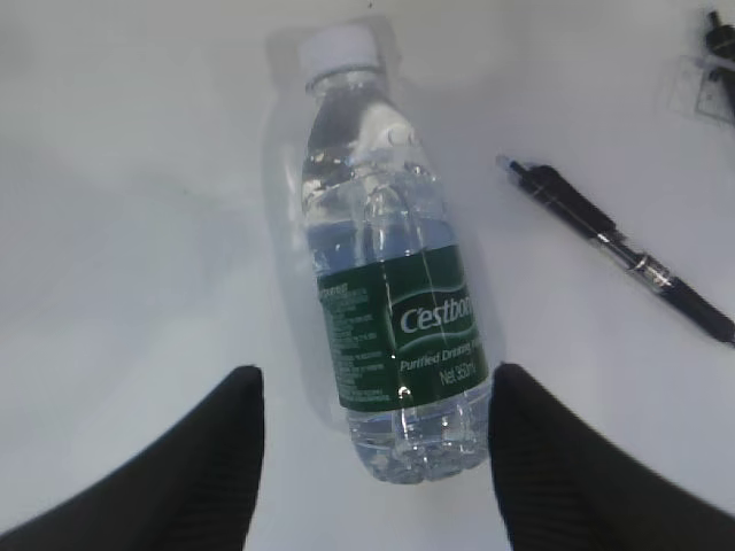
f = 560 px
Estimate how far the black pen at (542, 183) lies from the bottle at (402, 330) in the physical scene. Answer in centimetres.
10.9 cm

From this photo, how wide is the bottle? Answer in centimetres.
5.5 cm

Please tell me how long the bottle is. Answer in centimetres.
17.6 cm

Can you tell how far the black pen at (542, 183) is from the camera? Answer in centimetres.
26.3 cm

